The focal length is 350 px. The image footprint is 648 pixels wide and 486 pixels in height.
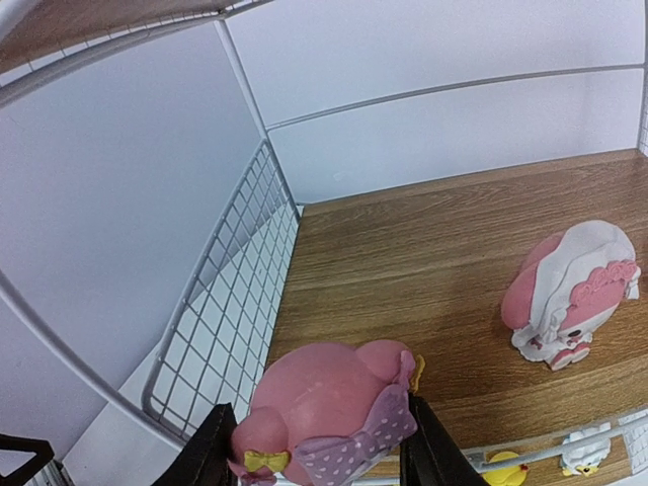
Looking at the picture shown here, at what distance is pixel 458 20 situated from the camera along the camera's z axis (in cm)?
37.6

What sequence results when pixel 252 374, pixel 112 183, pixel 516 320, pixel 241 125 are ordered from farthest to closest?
pixel 241 125 → pixel 112 183 → pixel 252 374 → pixel 516 320

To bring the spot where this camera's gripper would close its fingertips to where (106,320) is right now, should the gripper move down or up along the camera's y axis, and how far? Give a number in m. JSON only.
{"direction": "down", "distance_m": 0.075}

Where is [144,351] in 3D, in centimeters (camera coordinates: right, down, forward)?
(-31.2, 19.6, 55.8)

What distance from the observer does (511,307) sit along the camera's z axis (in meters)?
0.104

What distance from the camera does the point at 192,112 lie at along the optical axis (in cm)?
58.1

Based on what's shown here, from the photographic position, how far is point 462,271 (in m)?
0.174

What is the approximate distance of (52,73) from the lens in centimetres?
6.6

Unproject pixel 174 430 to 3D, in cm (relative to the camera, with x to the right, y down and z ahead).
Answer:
(-4.7, 6.1, 9.6)

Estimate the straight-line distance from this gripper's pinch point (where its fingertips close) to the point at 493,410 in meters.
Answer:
0.075

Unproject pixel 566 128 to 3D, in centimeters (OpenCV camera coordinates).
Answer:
(35.5, -16.4, 38.9)

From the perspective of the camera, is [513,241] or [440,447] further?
[513,241]

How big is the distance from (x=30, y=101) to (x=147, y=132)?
0.207 m

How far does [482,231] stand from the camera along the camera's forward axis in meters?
0.190

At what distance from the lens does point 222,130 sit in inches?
25.40

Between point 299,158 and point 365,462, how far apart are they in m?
0.688

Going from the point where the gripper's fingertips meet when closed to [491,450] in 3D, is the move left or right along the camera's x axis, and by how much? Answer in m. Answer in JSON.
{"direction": "right", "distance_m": 0.068}

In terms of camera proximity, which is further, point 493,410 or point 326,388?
point 493,410

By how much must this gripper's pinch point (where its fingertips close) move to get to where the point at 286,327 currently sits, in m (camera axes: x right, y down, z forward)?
(-0.016, -0.006, 0.092)

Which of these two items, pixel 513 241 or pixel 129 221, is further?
pixel 129 221

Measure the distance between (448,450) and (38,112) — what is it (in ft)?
1.835

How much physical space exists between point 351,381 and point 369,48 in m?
0.521

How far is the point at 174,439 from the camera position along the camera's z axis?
95 millimetres

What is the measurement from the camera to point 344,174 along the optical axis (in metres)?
0.683

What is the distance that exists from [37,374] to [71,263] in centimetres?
18.7

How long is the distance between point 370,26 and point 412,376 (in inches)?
20.01

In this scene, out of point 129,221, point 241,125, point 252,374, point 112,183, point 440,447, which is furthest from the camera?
point 241,125
